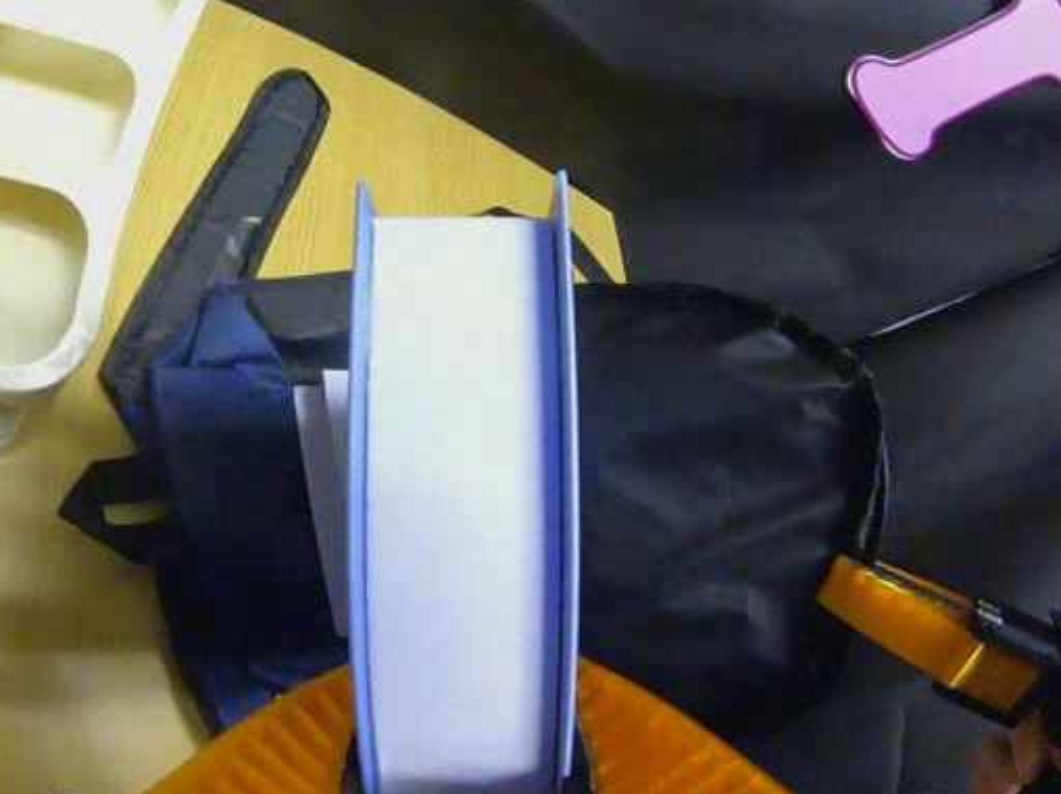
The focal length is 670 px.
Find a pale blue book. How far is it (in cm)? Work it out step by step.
Location: (461, 549)
Opposite edges: (345, 578), (580, 572)
Size in pixels = sqrt((580 - 345)^2 + (578 - 572)^2) = 235 px
True size ≈ 3.8 cm
Distance from the camera = focal length * true size / size in pixels = 670 * 3.8 / 235 = 10.8 cm
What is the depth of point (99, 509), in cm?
29.7
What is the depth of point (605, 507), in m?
0.31
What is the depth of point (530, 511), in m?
0.11
